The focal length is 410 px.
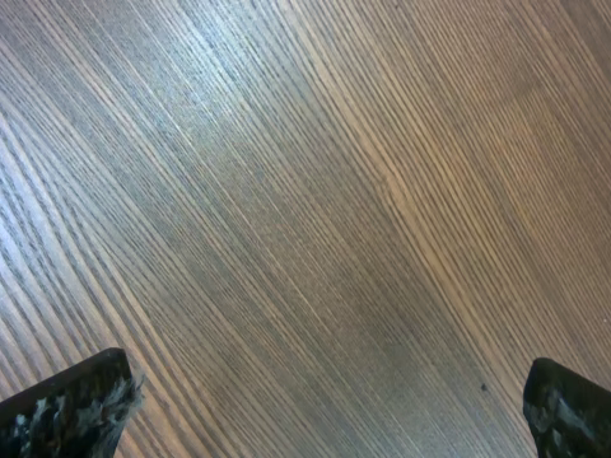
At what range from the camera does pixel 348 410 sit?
203 mm

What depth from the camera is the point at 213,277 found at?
0.196m

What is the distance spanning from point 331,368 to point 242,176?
0.102 metres

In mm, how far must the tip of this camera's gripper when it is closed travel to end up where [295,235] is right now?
107

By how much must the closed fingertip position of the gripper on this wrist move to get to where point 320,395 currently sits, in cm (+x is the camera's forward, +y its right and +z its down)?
(10.7, 0.2, 4.7)

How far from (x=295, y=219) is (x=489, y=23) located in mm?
136

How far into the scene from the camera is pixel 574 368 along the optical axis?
0.208m

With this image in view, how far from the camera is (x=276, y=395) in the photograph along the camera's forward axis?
0.200m

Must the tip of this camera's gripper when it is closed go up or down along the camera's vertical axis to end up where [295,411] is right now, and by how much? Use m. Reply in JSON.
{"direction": "down", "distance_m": 0.055}

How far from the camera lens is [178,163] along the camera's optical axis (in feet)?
0.633

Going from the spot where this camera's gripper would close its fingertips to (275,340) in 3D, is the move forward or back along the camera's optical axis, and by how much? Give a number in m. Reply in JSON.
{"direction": "forward", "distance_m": 0.104}

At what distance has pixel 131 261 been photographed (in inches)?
7.63

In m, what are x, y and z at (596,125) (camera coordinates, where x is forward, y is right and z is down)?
(0.203, 0.151, -0.054)

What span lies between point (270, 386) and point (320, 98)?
0.457 ft

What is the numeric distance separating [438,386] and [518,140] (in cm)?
13.1

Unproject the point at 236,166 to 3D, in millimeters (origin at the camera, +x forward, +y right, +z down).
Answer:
(194, -32, -29)

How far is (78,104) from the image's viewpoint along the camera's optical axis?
189 mm

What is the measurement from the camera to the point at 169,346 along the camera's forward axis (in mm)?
197

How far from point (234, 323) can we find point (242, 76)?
0.378 ft

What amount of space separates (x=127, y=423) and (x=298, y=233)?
0.391 feet

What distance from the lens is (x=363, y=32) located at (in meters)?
0.194

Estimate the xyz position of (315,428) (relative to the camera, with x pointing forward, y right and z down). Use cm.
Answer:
(20.2, 0.5, 9.8)
